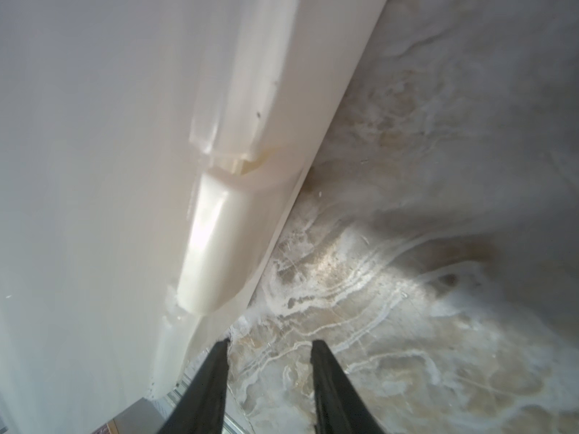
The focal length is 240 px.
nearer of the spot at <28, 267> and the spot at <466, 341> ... The spot at <28, 267>
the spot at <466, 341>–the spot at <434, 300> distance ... 1.9 cm
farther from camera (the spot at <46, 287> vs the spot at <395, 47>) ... The spot at <395, 47>
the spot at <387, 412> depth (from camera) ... 14.4 cm
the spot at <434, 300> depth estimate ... 11.6 cm
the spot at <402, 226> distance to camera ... 11.7 cm
